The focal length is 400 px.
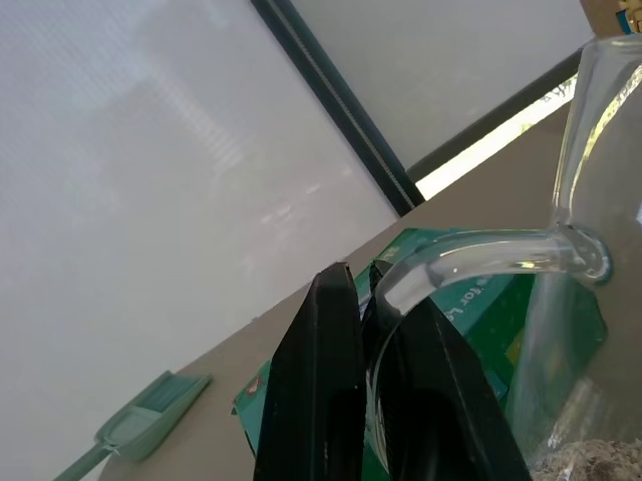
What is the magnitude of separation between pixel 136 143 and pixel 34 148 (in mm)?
148

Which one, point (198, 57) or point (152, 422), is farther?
point (198, 57)

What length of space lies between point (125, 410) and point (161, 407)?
0.068 metres

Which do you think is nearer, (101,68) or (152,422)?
(152,422)

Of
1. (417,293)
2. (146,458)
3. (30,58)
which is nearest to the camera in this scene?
(417,293)

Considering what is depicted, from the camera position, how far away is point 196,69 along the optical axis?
0.603 m

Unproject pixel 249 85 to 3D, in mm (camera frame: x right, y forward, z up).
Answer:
(-113, 618, 248)

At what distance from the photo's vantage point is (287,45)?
630 mm

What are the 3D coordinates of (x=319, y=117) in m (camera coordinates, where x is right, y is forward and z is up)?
(-0.003, 0.646, 0.205)

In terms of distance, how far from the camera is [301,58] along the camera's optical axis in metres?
0.636

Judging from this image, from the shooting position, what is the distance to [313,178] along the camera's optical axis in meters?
0.653

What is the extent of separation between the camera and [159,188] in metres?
0.623

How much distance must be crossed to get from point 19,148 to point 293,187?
41.4cm

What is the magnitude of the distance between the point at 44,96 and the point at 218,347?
0.453 m

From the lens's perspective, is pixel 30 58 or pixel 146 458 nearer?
pixel 146 458

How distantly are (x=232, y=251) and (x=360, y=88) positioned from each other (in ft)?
1.118

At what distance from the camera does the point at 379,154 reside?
68.1 centimetres

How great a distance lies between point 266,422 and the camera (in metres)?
0.061

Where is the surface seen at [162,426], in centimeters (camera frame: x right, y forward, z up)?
(-16.2, 39.8, -18.7)

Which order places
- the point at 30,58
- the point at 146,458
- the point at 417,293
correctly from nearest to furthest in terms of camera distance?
the point at 417,293
the point at 146,458
the point at 30,58

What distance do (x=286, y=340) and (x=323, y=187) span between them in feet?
1.966

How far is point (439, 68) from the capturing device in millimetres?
611

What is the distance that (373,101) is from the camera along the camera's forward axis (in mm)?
653
